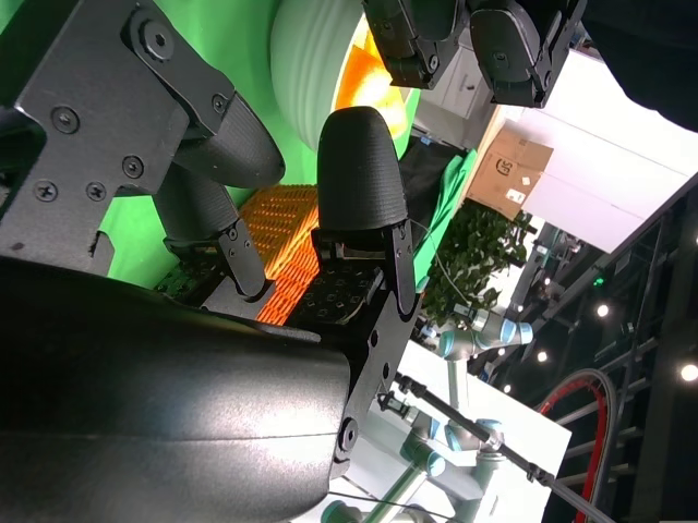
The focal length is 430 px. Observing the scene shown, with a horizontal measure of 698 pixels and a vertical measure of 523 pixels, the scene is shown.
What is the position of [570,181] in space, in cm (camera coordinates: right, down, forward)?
(132.0, -48.8, 257.9)

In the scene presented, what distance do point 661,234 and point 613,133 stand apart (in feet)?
10.845

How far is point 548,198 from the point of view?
109.11 inches

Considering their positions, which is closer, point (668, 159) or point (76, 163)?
point (76, 163)

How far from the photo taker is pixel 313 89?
32.2 centimetres

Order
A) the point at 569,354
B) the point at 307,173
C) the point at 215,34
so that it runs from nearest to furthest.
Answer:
the point at 215,34 → the point at 307,173 → the point at 569,354

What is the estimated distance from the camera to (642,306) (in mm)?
4583

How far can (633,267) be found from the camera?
5.170 metres

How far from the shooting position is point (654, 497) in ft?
10.721

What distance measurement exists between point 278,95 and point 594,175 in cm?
260.0

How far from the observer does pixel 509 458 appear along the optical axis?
100.5 cm

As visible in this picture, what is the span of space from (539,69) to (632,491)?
15.267ft

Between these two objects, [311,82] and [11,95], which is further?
[311,82]

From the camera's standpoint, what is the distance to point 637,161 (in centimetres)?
228.0

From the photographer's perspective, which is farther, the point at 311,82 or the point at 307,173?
the point at 307,173

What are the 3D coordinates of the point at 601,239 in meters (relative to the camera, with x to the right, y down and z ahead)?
(1.662, -0.144, 2.839)

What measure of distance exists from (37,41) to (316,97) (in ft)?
0.880

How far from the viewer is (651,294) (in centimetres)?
457.9

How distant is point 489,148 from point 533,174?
0.289 m

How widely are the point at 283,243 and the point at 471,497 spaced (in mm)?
1712

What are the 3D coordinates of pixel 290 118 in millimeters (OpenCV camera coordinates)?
(-58, -124, 366)

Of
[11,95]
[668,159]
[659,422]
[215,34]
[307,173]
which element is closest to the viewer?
[11,95]

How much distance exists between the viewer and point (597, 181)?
249.6 cm
